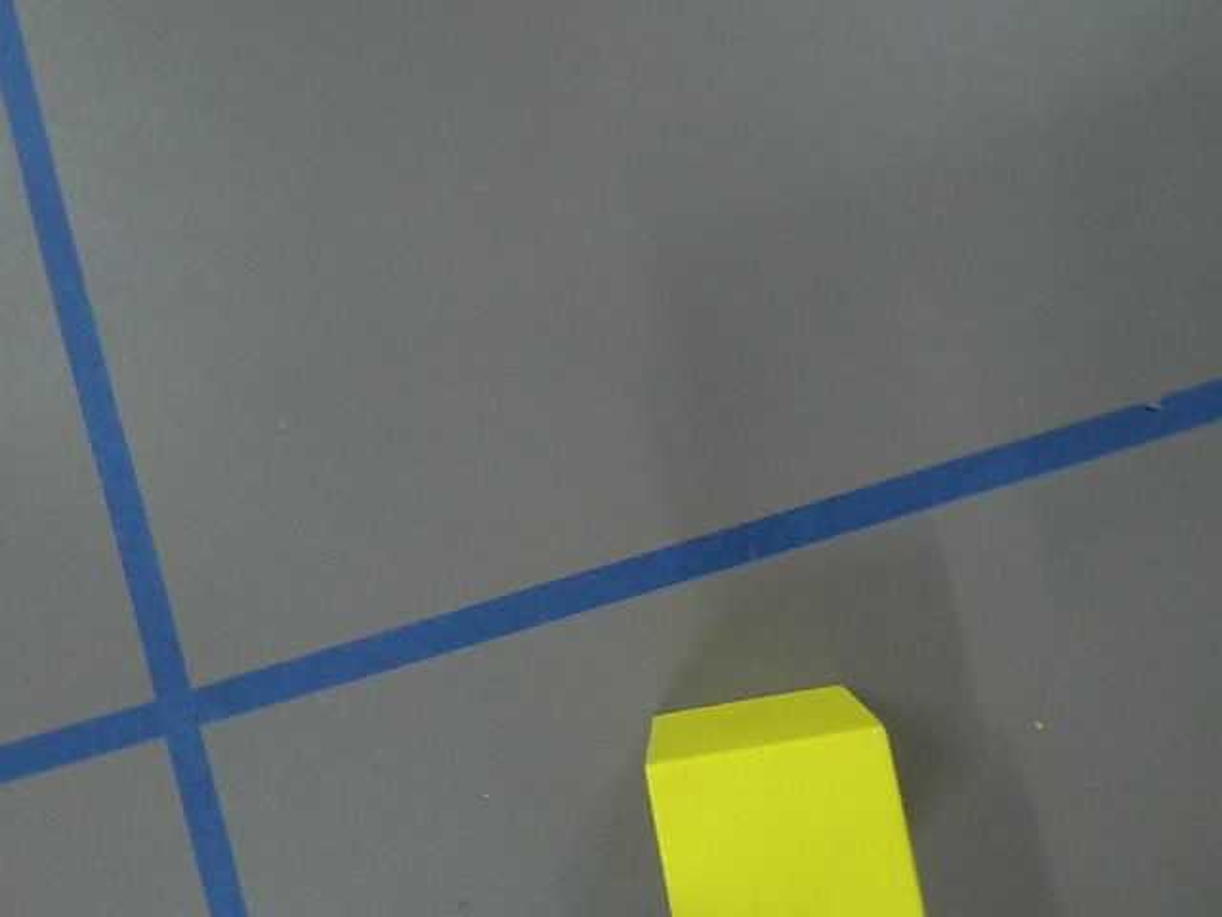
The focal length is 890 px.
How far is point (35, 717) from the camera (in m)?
0.251
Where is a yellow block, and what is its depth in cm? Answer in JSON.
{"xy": [774, 793], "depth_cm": 18.1}
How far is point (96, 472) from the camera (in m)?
0.252
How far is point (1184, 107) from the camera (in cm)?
23.1
